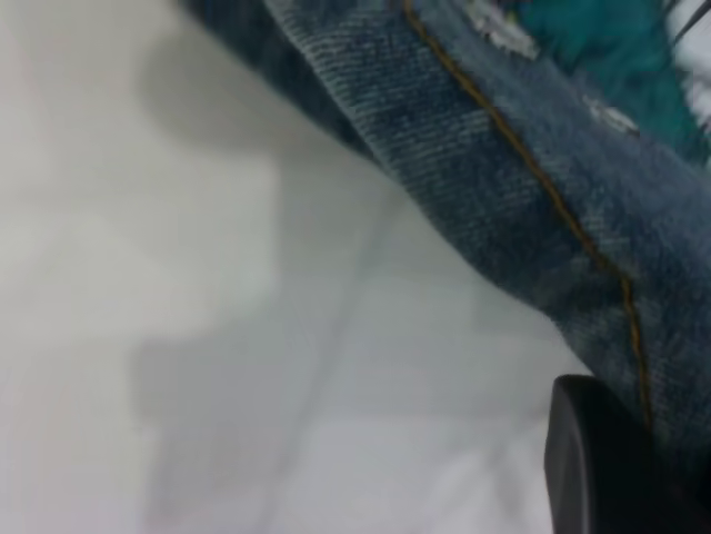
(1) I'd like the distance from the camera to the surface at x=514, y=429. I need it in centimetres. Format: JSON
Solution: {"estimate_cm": 22.1}
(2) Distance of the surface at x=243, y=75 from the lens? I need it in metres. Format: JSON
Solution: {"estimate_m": 0.183}
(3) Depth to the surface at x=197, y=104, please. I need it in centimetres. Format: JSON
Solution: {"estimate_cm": 18.1}
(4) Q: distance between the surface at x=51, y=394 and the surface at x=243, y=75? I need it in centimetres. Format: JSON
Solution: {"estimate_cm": 10.4}
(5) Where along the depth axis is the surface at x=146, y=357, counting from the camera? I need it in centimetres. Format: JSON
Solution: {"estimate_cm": 19.6}
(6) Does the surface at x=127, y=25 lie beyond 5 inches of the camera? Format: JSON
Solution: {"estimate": true}
